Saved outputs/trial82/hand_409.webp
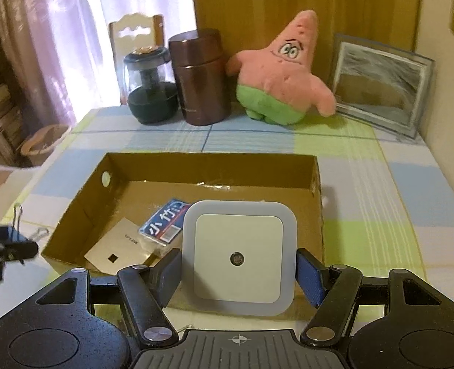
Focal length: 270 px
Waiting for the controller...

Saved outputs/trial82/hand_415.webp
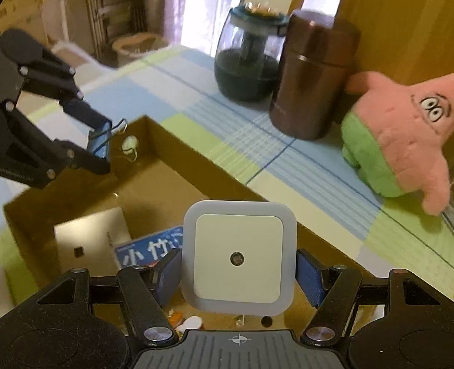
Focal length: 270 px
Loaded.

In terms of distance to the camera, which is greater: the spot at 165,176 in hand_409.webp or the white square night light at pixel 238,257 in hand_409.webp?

spot at 165,176 in hand_409.webp

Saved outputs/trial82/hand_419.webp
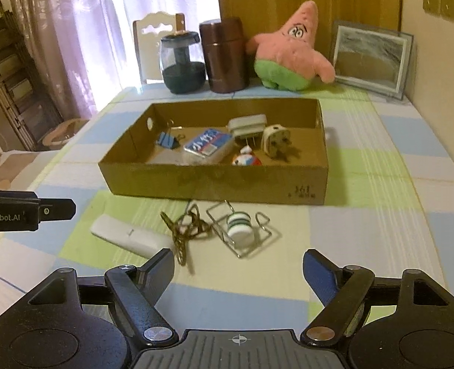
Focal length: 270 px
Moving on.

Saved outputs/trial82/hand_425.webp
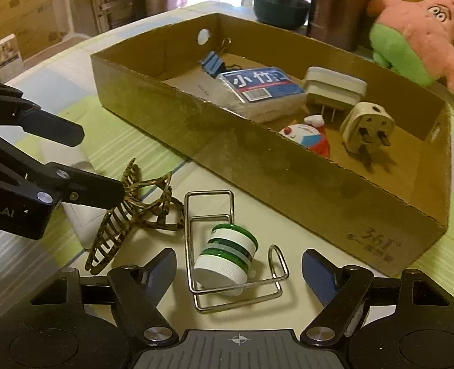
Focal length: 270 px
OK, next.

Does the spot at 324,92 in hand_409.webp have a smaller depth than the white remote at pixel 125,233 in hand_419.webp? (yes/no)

no

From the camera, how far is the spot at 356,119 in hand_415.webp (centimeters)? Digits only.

36.3

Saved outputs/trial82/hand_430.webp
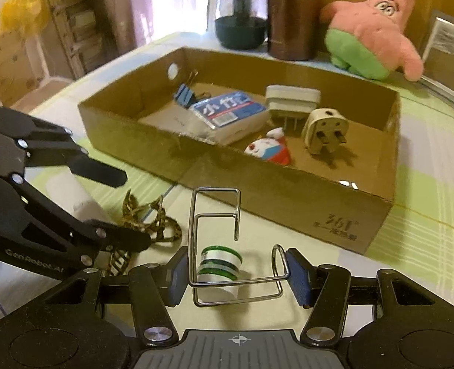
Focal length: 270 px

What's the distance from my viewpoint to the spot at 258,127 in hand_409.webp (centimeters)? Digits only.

57.0

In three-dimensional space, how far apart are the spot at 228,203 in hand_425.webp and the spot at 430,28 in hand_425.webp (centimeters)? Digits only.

44.3

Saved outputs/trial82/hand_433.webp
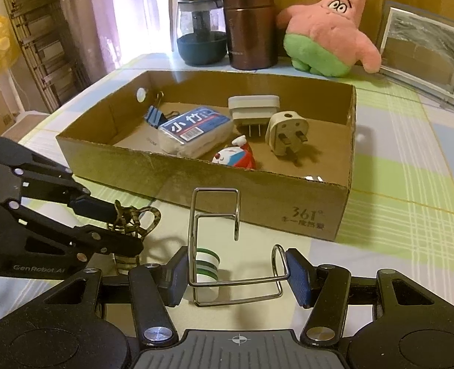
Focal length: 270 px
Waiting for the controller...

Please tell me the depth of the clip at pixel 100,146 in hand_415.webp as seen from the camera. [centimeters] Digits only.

22.9

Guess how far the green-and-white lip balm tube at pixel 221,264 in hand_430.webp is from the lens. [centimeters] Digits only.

18.2

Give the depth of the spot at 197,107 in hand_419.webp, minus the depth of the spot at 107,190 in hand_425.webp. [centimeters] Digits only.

39.4

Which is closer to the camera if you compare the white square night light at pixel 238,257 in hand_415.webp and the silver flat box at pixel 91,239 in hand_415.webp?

white square night light

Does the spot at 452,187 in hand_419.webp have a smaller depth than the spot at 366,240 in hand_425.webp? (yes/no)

no

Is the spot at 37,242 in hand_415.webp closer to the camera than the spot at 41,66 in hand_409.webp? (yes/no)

yes

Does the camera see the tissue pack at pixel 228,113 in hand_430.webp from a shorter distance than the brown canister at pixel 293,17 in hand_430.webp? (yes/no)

yes

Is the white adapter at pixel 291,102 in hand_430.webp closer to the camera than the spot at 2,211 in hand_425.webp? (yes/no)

no

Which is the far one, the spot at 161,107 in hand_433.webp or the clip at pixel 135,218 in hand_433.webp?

spot at 161,107 in hand_433.webp

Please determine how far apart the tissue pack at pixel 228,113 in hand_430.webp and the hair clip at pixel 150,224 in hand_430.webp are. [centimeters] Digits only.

14.8

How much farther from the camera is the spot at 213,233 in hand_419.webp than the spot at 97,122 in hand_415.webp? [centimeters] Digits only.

12.0

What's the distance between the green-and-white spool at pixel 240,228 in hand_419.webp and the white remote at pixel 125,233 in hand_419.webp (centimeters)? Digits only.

16.0

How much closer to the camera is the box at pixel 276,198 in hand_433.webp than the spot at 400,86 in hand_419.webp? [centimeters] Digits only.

33.2

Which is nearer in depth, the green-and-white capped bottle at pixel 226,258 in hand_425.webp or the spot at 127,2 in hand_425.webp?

green-and-white capped bottle at pixel 226,258 in hand_425.webp

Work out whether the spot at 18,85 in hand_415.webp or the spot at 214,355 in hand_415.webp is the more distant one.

spot at 18,85 in hand_415.webp

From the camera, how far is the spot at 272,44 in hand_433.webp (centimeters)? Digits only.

54.5

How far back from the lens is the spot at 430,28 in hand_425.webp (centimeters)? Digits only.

31.1

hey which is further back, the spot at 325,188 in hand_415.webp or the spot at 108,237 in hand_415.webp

spot at 325,188 in hand_415.webp

